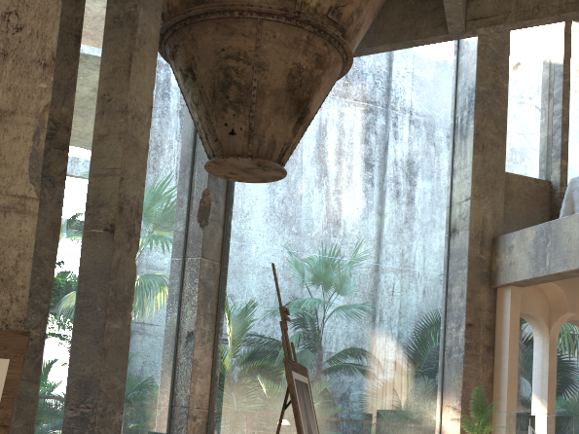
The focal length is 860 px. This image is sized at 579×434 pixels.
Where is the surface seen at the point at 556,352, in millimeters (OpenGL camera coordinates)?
(3903, -1984, -12349)

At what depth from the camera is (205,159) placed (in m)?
11.2

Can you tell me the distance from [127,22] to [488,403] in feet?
24.7

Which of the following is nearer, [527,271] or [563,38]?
[527,271]

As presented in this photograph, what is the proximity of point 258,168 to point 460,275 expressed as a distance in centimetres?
469

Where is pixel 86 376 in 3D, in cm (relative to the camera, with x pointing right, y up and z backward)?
(-148, -116, -616)

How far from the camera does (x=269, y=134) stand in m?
8.31

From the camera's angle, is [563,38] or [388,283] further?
[388,283]

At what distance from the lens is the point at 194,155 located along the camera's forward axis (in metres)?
11.3

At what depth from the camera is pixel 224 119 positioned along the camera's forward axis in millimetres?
8279

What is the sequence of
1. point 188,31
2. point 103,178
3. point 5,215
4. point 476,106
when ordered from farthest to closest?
point 476,106, point 188,31, point 103,178, point 5,215

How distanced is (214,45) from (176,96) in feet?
136

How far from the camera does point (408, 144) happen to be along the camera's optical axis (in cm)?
5771

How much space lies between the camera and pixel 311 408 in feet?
16.4

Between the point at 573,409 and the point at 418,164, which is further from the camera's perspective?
the point at 418,164

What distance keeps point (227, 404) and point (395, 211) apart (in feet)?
55.1

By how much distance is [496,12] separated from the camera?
9729 mm

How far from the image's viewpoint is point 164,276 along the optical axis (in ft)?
148

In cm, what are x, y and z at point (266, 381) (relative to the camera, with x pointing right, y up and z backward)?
(-129, -910, -4657)

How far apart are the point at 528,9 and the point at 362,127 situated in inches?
1811

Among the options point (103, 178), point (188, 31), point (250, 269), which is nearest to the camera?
point (103, 178)

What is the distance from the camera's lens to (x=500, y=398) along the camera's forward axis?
1155cm

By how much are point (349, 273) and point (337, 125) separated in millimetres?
9535
